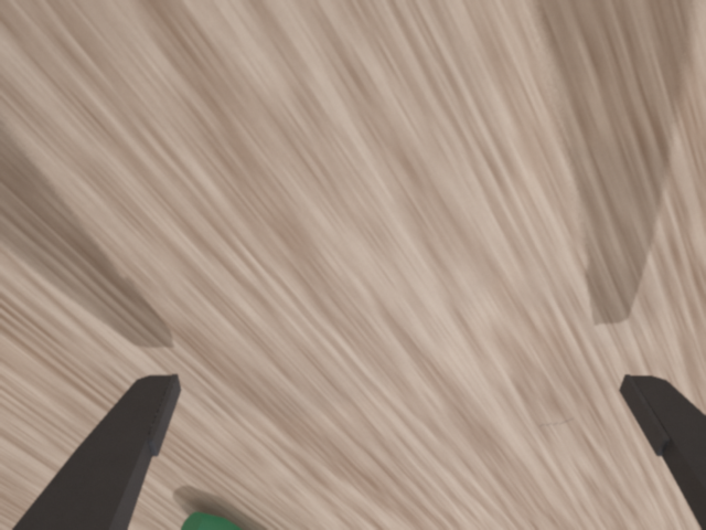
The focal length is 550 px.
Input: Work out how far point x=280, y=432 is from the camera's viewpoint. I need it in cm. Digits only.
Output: 11.5
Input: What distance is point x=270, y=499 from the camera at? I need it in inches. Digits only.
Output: 5.0
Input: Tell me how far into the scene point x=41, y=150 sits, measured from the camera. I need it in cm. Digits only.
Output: 8.1
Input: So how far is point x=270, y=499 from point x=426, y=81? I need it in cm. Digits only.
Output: 9.9
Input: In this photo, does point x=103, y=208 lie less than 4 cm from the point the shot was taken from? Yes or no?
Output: No
